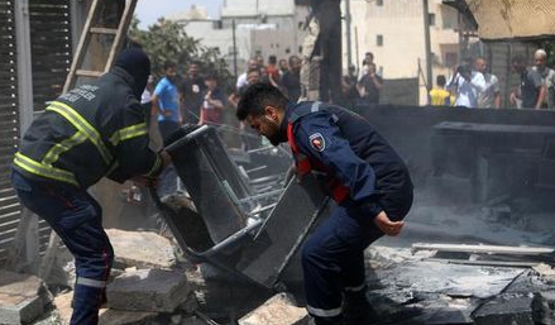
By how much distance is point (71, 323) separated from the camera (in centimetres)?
501

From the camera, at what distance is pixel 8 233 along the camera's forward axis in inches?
275

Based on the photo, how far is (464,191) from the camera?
982 cm

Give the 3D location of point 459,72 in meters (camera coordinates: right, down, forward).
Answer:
(3.33, -1.64, 14.55)

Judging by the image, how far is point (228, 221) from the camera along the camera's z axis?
17.8 feet

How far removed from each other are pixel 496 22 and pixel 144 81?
9.40 ft

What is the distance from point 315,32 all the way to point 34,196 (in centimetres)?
917

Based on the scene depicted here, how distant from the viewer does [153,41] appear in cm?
2162

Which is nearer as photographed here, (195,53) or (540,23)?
(540,23)

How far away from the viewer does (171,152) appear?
5.39m

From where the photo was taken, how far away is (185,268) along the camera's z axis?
6.27 metres

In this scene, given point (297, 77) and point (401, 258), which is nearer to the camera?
point (401, 258)

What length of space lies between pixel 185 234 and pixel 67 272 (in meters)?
1.57

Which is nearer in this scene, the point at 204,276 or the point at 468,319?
the point at 468,319

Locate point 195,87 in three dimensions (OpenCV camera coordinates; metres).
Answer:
(-1.43, -1.30, 14.05)

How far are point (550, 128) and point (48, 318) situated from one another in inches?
258

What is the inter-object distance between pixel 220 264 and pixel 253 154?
382 cm

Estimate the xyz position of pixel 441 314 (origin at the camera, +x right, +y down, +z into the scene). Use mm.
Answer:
(1021, 942, 4977)

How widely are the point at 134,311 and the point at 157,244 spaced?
48.4 inches

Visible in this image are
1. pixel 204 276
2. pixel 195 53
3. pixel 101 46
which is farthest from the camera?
pixel 195 53

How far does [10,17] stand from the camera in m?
6.90

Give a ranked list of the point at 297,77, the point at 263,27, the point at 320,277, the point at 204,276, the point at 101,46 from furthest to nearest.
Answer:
1. the point at 263,27
2. the point at 297,77
3. the point at 101,46
4. the point at 204,276
5. the point at 320,277

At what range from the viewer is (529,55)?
958 inches
